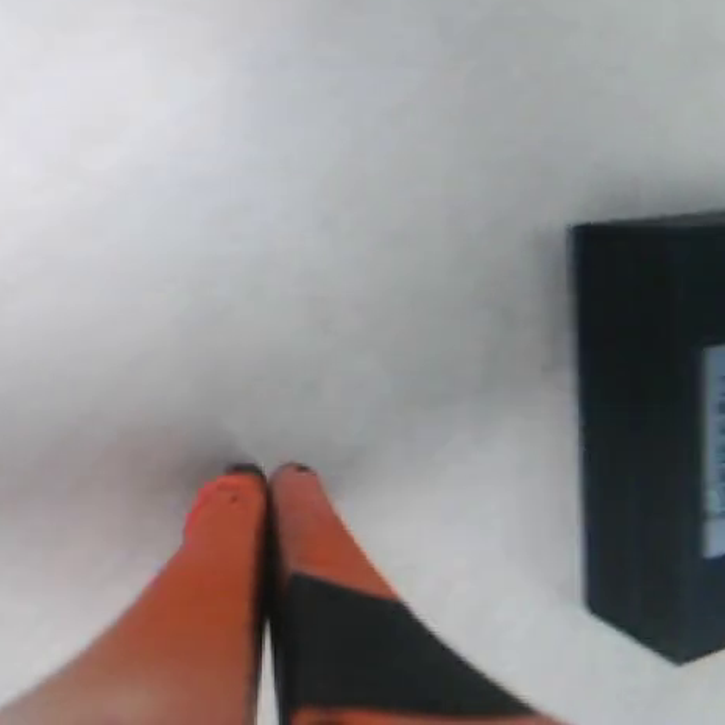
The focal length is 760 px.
[INFO] TCP delta to the black network box near (680, 429): Right by 72mm, up by 4mm, forward by 21mm.
